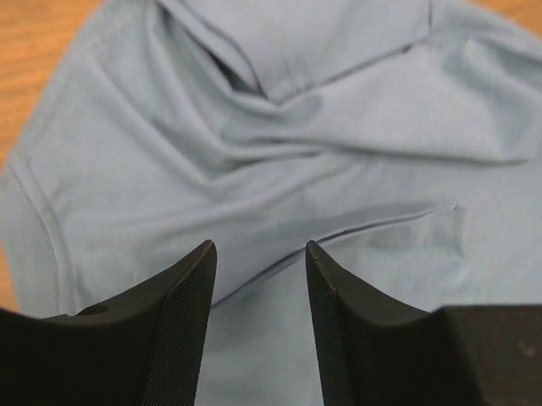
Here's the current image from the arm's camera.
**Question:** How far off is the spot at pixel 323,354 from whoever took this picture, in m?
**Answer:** Looking through the camera, the spot at pixel 323,354 is about 0.102 m away.

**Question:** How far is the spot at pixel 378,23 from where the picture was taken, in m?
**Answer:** From the viewpoint of this photo, the spot at pixel 378,23 is 0.207 m away.

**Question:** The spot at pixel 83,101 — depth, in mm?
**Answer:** Seen from the camera, the spot at pixel 83,101 lies at a depth of 190 mm.

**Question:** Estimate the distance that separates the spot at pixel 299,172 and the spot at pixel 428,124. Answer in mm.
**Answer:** The distance separating the spot at pixel 299,172 and the spot at pixel 428,124 is roughly 91 mm.

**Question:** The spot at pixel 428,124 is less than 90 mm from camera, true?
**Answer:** no

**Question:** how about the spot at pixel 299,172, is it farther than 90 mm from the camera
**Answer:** yes

